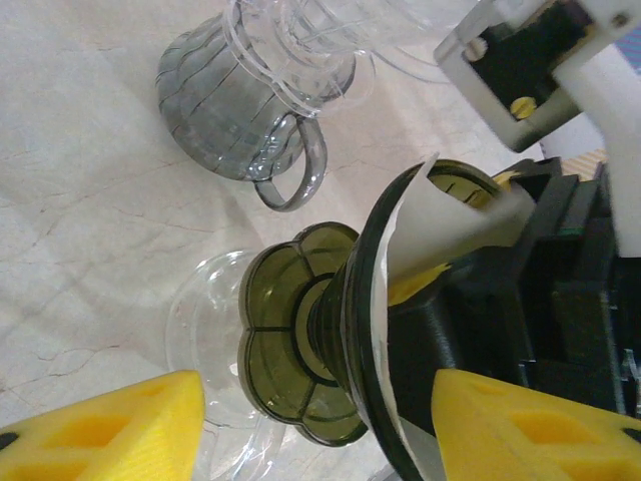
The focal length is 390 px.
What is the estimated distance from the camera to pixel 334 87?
0.21m

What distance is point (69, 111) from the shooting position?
0.22 m

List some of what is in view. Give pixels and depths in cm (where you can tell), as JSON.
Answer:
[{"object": "dripper", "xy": [296, 336], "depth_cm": 16.4}, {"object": "filter", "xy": [452, 228], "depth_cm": 11.6}, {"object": "smoky grey glass jug", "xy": [235, 106]}]

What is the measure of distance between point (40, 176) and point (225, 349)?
14.3 cm

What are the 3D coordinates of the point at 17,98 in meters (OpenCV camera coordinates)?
(-0.160, -0.077, 0.210)

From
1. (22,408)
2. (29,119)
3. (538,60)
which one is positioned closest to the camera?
(538,60)

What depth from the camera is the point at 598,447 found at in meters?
0.06

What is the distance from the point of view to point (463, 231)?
0.383 ft

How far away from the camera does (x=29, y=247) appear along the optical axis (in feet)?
0.66

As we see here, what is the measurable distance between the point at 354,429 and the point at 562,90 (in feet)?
0.48

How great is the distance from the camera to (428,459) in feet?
0.35

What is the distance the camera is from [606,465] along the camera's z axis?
57mm

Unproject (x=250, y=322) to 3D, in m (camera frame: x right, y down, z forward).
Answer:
(-0.025, 0.031, 0.154)

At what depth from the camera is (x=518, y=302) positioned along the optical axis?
9.3 centimetres

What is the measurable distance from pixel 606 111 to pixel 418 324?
68 millimetres

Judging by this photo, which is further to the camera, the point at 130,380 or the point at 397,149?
the point at 397,149
